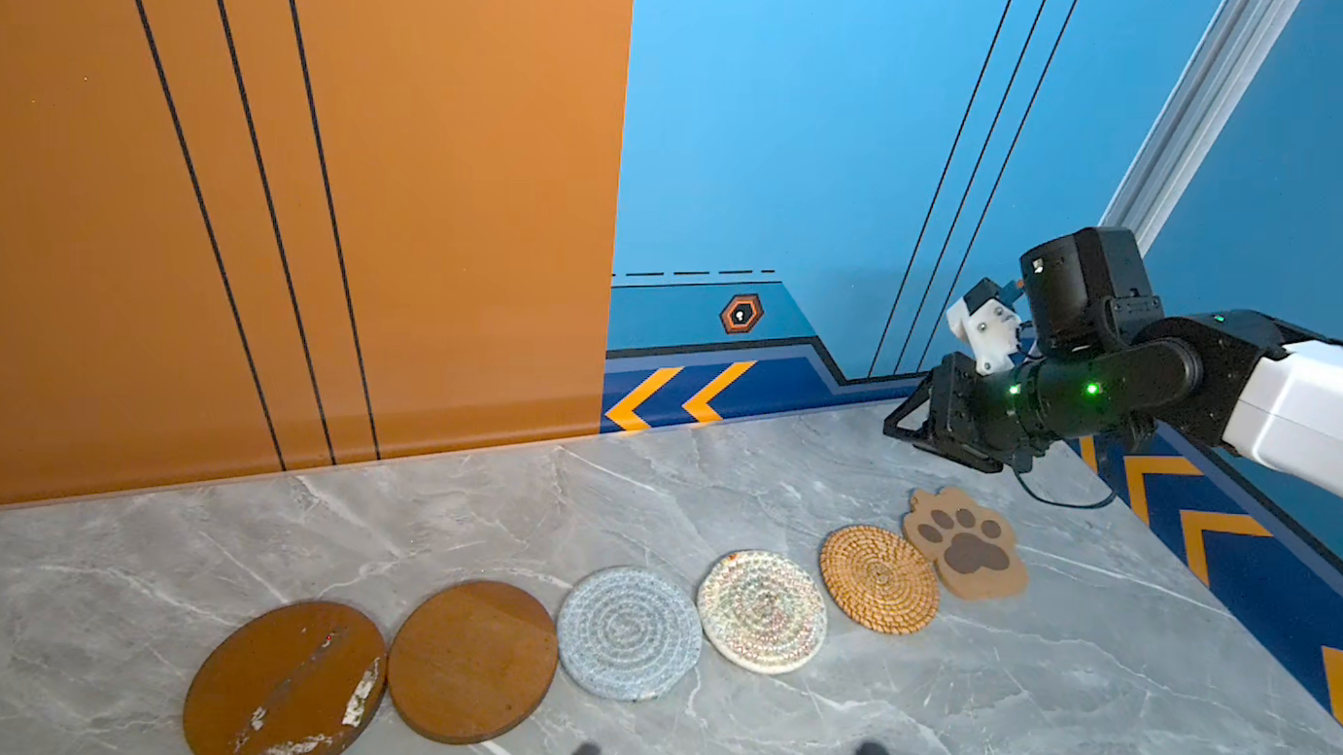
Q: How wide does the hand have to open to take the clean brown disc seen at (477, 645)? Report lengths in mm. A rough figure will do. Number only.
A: 108
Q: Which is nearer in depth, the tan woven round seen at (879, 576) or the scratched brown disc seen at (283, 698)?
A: scratched brown disc
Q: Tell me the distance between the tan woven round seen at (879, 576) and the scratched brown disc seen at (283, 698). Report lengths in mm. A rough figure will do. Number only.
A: 444
